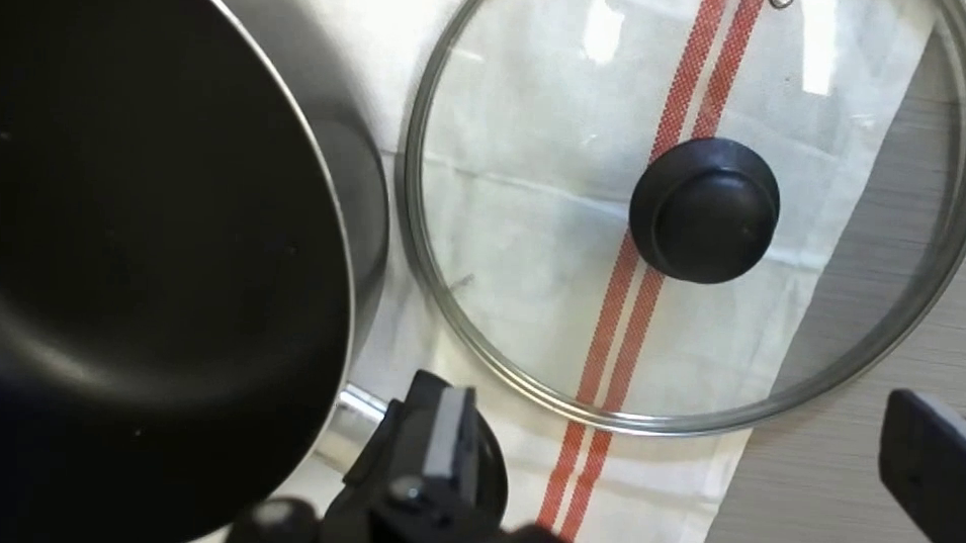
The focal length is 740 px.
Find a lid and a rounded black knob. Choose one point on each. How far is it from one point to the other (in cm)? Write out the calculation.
Lid: pixel (699, 157), depth ≈ 28.1 cm
Rounded black knob: pixel (703, 205), depth ≈ 27.6 cm
Gap across the image ≈ 1.9 cm
Depth gap = 28.1 - 27.6 = 0.5 cm
Distance = sqrt(gap across the image^2 + depth gap^2) = sqrt(1.9^2 + 0.5^2) = 2.0 cm
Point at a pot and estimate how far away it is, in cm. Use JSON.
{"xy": [137, 207], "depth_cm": 33.9}
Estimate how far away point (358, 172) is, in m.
0.267
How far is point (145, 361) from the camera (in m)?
0.364
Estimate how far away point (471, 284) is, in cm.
35.5
